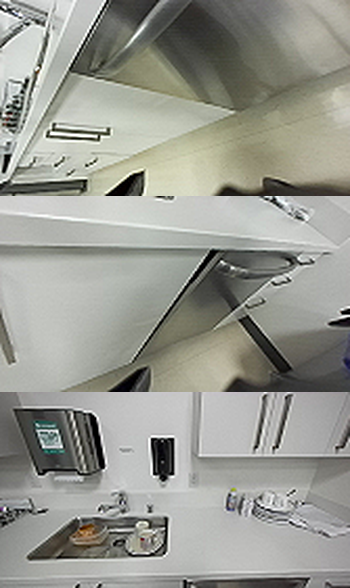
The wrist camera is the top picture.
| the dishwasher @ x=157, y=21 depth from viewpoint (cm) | 24.6 |
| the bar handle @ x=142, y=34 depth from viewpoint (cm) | 26.4 |
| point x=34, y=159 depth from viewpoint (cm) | 127.0 |
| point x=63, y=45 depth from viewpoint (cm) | 33.3 |
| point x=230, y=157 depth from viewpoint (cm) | 96.2 |
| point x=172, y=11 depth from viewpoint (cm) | 23.4 |
